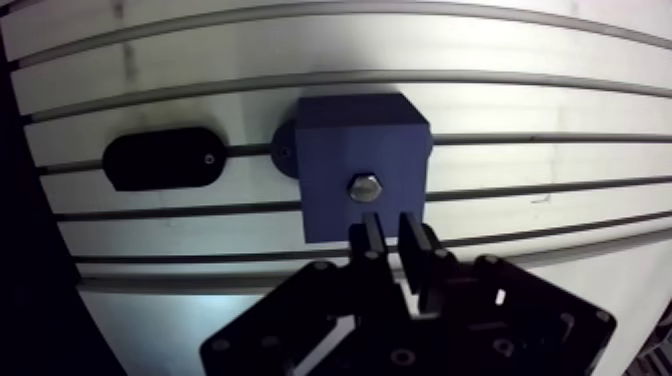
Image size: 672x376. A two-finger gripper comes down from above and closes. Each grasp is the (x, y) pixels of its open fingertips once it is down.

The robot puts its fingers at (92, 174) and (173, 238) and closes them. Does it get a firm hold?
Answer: No

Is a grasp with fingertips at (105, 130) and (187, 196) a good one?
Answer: Yes

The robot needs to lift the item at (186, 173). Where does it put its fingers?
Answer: [[110, 132], [202, 193]]

